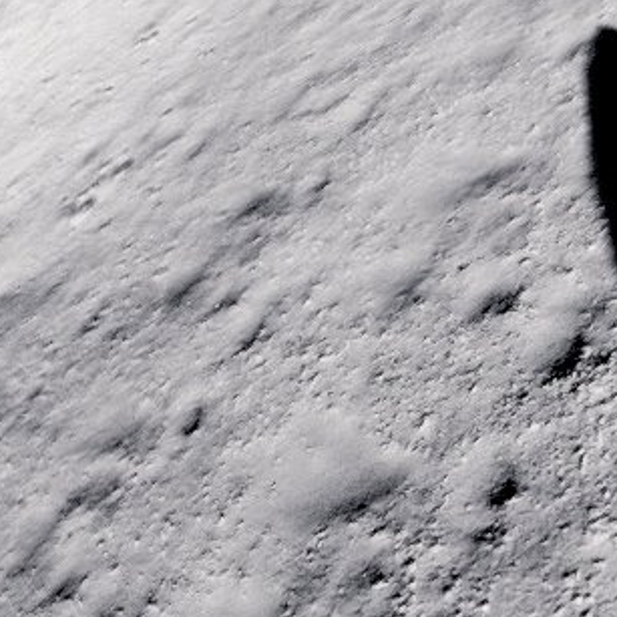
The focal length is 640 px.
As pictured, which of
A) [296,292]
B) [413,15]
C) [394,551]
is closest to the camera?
[394,551]

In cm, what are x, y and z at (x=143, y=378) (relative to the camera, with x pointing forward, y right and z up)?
(933, -233, -101)

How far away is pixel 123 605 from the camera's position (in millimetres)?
6869

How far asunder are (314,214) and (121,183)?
6.23 metres

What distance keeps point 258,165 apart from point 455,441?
6.92m

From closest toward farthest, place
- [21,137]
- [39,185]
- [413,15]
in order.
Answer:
1. [413,15]
2. [39,185]
3. [21,137]

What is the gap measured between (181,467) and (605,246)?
5328 mm

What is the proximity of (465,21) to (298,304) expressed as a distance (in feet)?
18.3

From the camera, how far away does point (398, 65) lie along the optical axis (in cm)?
1058

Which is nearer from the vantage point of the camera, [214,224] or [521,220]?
[521,220]

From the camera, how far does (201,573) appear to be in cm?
651

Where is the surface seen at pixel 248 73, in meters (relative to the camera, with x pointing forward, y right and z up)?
(13.57, -1.22, 4.91)

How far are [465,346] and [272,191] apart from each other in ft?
16.8

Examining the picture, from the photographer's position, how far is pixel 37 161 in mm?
17381

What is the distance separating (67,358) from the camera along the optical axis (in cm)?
1102

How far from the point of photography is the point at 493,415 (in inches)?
227

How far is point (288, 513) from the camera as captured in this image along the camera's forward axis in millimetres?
6373

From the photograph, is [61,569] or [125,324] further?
[125,324]

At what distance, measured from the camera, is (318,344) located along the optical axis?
7.67 metres

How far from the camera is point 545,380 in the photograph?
5675 millimetres

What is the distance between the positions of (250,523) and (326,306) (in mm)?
2768

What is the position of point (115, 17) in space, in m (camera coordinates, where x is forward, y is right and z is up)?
(19.20, -5.58, 8.50)

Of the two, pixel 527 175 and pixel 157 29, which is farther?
pixel 157 29
